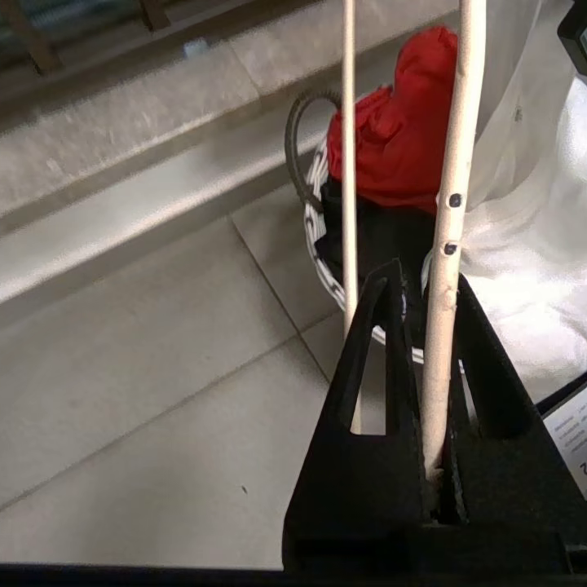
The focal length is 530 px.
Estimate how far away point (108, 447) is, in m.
0.811
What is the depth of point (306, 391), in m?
0.866
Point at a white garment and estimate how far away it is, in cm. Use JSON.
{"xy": [563, 192], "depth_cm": 51.8}
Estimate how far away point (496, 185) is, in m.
0.497
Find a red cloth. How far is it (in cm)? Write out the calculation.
Location: (403, 112)
Opposite edges: (389, 206), (412, 36)
Size in pixels = √((412 - 389)² + (206 - 36)²) = 172 px
Physical size ≈ 19.1 cm
Depth = focal length × physical size / size in pixels = 530 × 19.1 / 172 = 58.9 cm
